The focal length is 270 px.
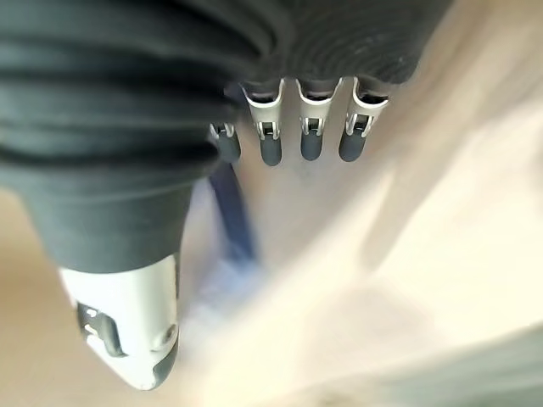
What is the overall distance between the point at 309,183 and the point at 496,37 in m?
0.116

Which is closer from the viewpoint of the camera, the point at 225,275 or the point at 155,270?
the point at 155,270

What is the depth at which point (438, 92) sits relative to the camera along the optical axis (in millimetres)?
129

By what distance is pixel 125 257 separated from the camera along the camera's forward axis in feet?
0.267

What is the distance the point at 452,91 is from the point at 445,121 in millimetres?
14

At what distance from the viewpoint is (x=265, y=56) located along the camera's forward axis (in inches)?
2.40

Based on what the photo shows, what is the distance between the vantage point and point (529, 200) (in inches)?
4.00

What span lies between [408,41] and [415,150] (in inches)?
3.40

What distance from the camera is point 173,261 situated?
9.7 cm

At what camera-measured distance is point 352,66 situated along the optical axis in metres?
0.069

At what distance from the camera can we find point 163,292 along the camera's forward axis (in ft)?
0.347

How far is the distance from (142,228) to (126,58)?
0.042 meters

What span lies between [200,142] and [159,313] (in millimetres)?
83

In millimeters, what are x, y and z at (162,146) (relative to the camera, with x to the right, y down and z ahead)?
(-21, -15, 58)

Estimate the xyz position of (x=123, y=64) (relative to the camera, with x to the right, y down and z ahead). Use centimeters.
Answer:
(-2.2, -2.5, 4.3)

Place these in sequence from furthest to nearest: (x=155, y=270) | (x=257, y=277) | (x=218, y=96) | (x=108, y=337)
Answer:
(x=257, y=277) → (x=108, y=337) → (x=155, y=270) → (x=218, y=96)

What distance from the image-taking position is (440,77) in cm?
12.7

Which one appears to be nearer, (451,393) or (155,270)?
(155,270)

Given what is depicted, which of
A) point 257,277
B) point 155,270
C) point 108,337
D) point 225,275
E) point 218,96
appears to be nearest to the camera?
point 218,96

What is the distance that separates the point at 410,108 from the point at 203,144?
4.90 inches

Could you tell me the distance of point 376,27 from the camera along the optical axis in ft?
0.197

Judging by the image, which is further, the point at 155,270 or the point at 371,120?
the point at 371,120

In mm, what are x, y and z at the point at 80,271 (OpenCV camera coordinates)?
(-56, 17, 84)
